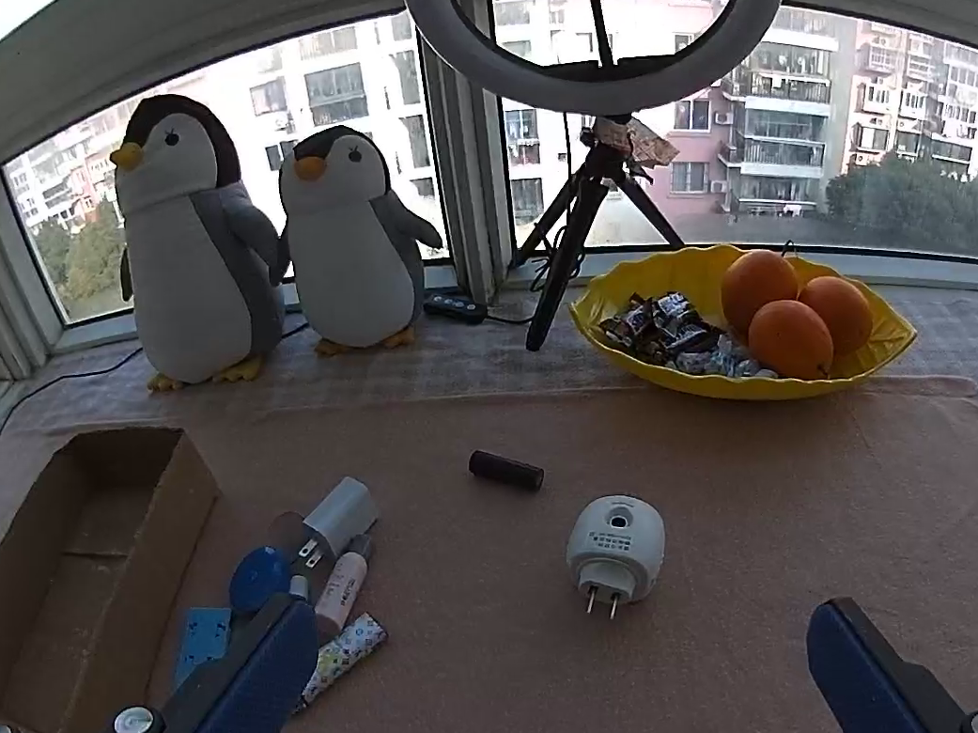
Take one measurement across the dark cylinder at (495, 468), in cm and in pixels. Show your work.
Actual size ≈ 5.5 cm
Opposite edges: (469, 461), (542, 483)
Size in the image = √((542 - 469)² + (483 - 461)²) = 76 px
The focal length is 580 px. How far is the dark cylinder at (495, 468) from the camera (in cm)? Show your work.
Distance = focal length × actual size / size in the image = 580 × 5.5 / 76 = 42.0 cm
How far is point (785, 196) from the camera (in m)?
0.58
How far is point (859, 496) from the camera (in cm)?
37.3
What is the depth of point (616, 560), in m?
0.30
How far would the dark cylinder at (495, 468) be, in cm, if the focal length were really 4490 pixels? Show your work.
Distance = focal length × actual size / size in the image = 4490 × 5.5 / 76 = 324.9 cm
